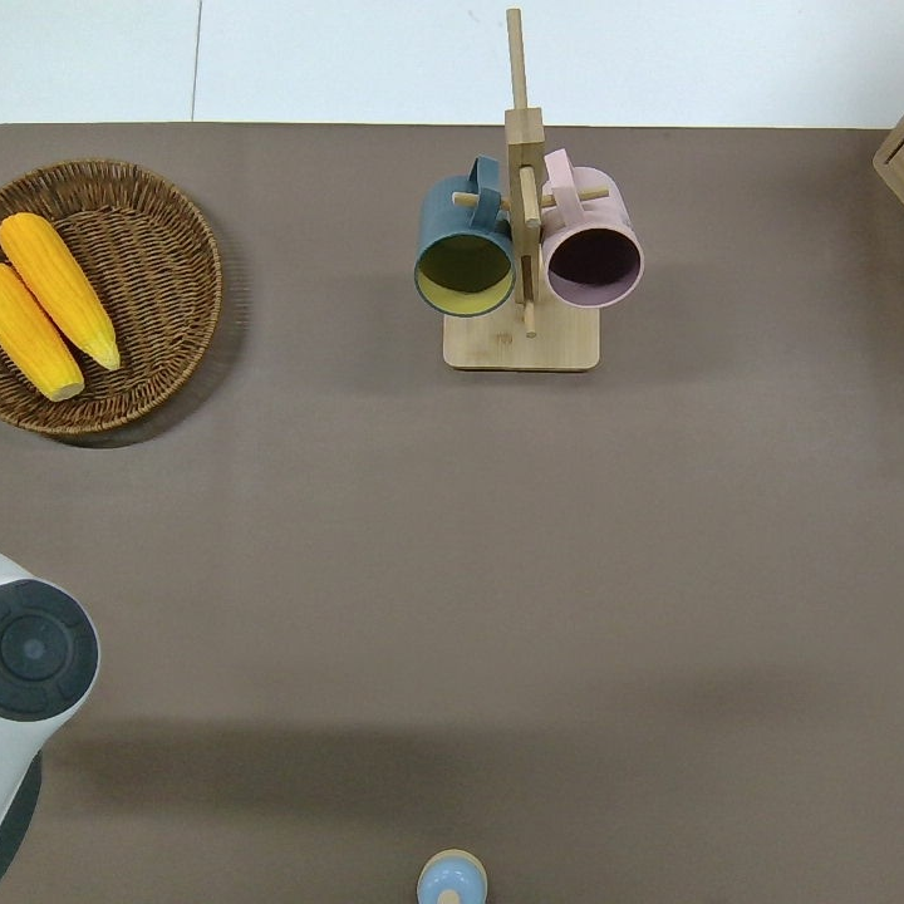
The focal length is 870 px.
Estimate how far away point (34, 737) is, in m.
0.413
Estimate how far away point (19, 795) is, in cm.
43.3
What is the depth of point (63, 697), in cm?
42.1
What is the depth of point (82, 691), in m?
0.430
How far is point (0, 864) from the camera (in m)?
0.423
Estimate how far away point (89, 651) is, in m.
0.439
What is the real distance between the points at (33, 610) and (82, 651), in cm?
3.1
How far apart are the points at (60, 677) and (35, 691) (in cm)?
1.4
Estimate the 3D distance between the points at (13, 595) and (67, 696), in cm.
5.5
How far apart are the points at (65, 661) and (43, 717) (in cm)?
2.8
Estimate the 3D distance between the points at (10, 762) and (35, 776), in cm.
4.3
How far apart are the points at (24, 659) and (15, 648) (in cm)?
0.7
